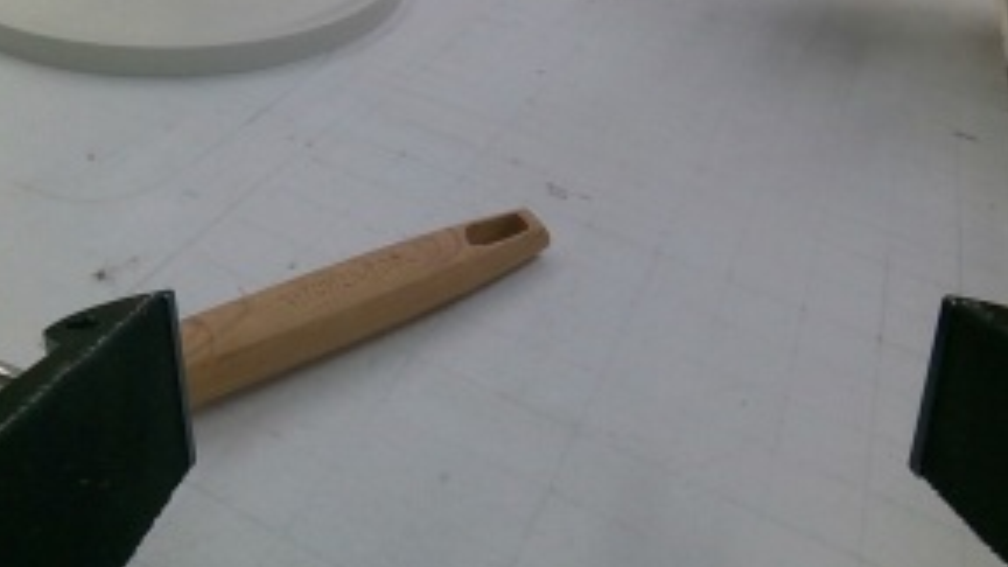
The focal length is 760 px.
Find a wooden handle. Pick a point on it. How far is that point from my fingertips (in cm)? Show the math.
Where the fingertips would meet: at (541, 334), depth: about 11.4 cm
Wooden handle: at (260, 334), depth: about 18.1 cm
Forward = object depth - fingertip depth = 18.1 - 11.4 = 6.7 cm
Right of the fingertips: about -6.1 cm
Down from the fingertips: about 0.4 cm
Distance = sqrt(forward^2 + right^2 + down^2) = sqrt(6.7^2 + (-6.1)^2 + 0.4^2) = 9.1 cm
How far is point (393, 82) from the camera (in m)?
0.306
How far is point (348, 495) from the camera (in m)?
0.172
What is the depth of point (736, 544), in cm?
17.4
